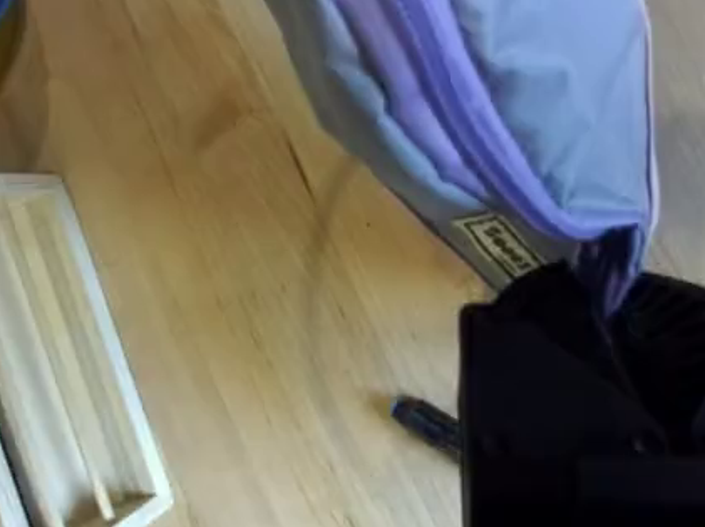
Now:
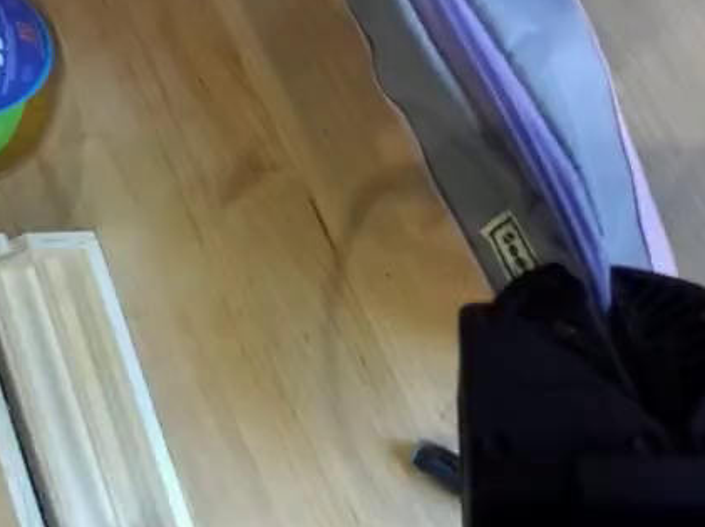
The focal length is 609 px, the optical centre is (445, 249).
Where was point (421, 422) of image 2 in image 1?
[400, 374]
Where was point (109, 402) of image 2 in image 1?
[79, 352]
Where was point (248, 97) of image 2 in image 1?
[223, 36]
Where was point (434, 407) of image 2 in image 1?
[415, 361]
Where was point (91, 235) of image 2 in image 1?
[57, 179]
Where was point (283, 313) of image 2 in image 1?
[260, 263]
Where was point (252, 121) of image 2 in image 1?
[227, 61]
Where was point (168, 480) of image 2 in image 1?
[140, 432]
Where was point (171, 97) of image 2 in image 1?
[141, 34]
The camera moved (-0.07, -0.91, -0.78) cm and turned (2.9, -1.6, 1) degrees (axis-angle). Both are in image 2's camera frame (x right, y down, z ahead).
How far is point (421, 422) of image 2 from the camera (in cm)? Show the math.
In image 1: (400, 374)
Lens distortion: small
Without the rotation = (400, 374) rotated by (-2.9, 1.6, -1) degrees = (419, 407)
Disparity in y = 407 - 422 = -15 px
Pixels from centre = 407 - 249 = 158 px
Depth = (focal length * move down - pixels from centre * move ahead) / disparity = (609 * (-0.91) - 158 * (-0.78)) / (-15) = (-554.19 - (-123.24)) / (-15) = -430.95 / (-15) = 28.7 cm
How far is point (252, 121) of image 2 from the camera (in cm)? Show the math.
In image 1: (227, 61)
Lens distortion: small
Without the rotation = (227, 61) rotated by (-2.9, 1.6, -1) degrees = (246, 99)
Disparity in y = 99 - 121 = -22 px
Pixels from centre = 99 - 249 = -150 px
Depth = (focal length * move down - pixels from centre * move ahead) / disparity = (609 * (-0.91) - (-150) * (-0.78)) / (-22) = (-554.19 - 117) / (-22) = -671.19 / (-22) = 30.5 cm
